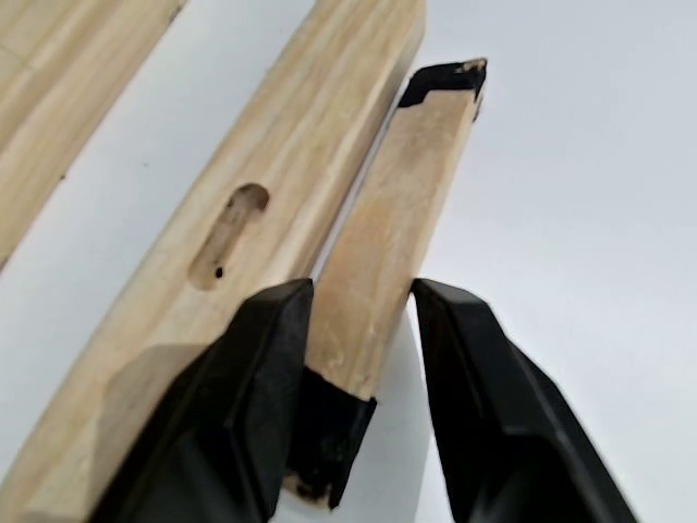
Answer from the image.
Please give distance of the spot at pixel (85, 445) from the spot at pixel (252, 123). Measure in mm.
92
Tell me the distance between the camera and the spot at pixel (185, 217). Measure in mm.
90
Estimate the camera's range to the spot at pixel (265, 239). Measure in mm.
90
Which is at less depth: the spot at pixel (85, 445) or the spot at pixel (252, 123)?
spot at pixel (85, 445)
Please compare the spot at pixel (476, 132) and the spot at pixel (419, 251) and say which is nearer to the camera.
spot at pixel (419, 251)
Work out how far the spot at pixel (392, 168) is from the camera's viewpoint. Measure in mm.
108
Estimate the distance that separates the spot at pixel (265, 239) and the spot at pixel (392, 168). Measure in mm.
48
